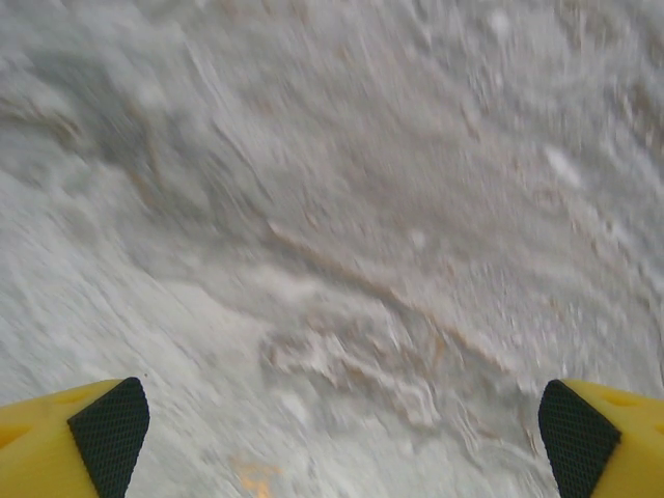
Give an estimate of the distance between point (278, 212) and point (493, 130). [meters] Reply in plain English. Straight-line distance, point (278, 212) to point (493, 130): 0.150 meters.
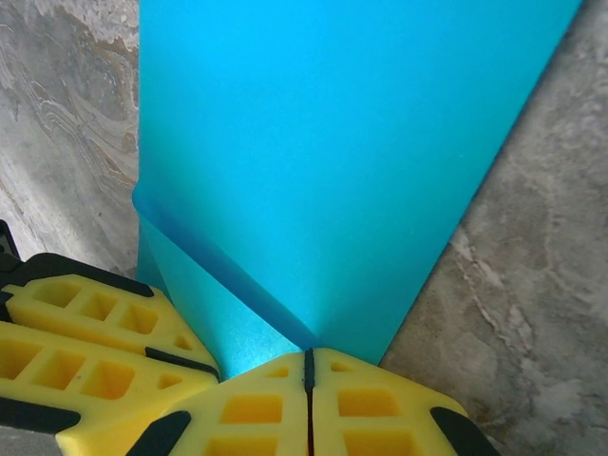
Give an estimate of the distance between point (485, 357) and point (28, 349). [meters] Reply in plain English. Straight-line distance, point (485, 357) to point (28, 349): 0.106 meters.
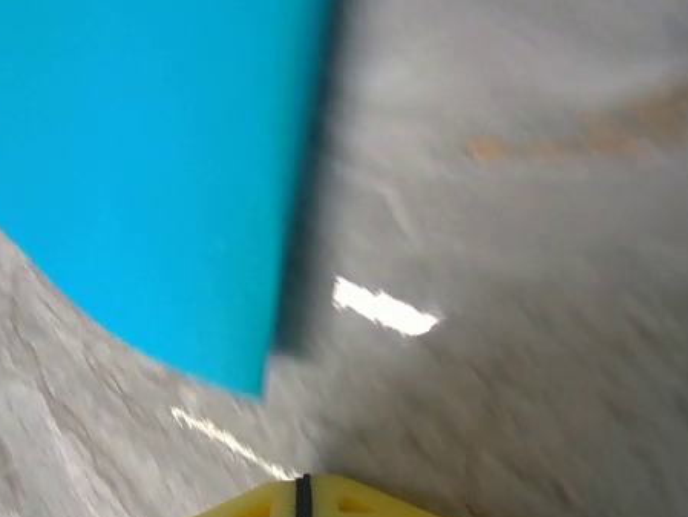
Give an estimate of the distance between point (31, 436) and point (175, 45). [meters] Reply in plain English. Straight-line distance, point (31, 436) to point (175, 45): 0.114 meters.
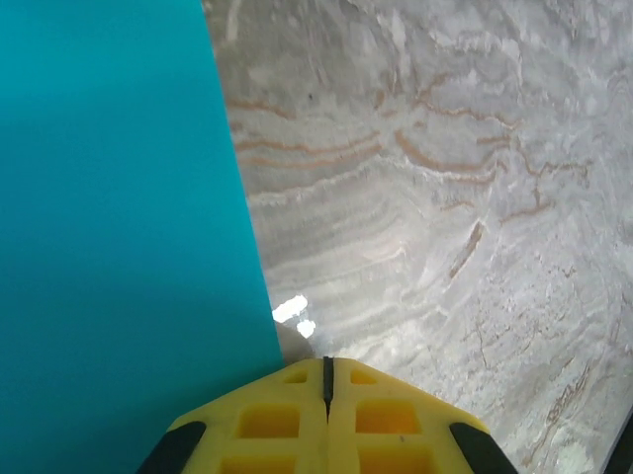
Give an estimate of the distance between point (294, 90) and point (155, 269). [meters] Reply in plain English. Straight-line distance, point (294, 90) to point (155, 269): 0.048 meters.
